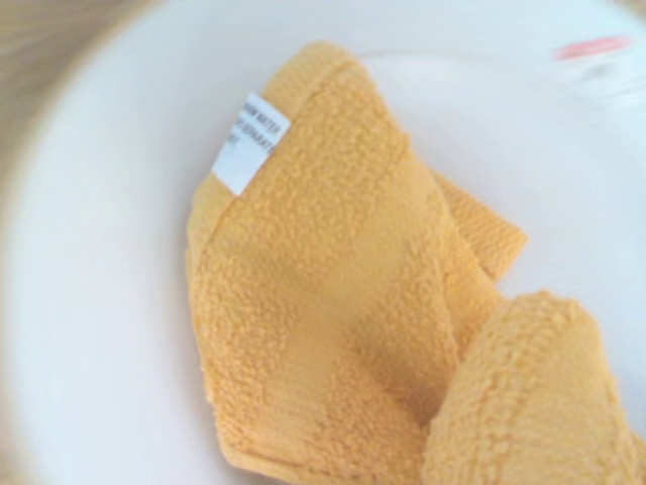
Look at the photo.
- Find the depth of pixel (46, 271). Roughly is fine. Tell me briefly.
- 17 cm, roughly.
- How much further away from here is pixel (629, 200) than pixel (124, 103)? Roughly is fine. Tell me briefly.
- 3 cm.
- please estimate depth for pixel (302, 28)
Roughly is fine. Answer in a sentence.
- Pixel (302, 28) sits about 20 cm away.
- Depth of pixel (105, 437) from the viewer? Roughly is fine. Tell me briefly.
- Looks like 16 cm.
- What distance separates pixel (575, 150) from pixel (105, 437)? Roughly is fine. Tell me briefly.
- About 18 cm apart.
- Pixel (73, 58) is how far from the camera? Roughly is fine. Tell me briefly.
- 20 cm.
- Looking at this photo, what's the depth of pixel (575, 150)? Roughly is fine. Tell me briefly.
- Depth: 22 cm.
